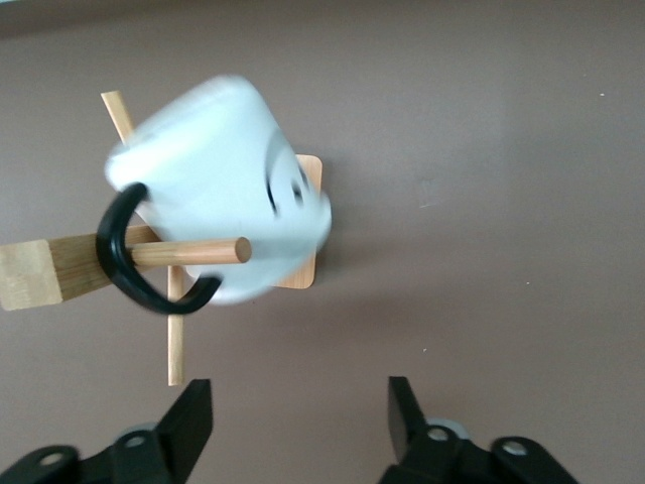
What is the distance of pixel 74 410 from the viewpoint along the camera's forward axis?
0.538 meters

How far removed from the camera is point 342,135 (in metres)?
0.459

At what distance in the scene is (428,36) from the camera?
437mm

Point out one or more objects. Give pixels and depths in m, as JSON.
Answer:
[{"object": "cup", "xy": [217, 192], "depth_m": 0.184}, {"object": "peg", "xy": [198, 252], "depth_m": 0.150}]

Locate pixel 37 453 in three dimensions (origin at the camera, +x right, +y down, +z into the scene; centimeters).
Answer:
(-7.7, 5.5, 10.3)

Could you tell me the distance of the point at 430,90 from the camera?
444 millimetres

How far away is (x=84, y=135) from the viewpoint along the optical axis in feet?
1.595

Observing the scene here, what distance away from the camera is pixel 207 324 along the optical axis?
0.505 metres

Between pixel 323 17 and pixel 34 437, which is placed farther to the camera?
pixel 34 437

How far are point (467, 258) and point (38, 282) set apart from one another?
0.421 m

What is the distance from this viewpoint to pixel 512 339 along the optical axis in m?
0.473

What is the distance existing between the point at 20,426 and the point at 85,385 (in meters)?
0.120

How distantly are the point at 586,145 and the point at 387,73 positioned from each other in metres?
0.239

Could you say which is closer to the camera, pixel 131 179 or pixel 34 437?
pixel 131 179

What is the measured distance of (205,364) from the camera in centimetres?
51.2

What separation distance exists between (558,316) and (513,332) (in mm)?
56

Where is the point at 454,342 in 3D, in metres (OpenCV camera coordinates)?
(0.158, 0.118, 0.480)

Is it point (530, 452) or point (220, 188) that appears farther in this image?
point (220, 188)
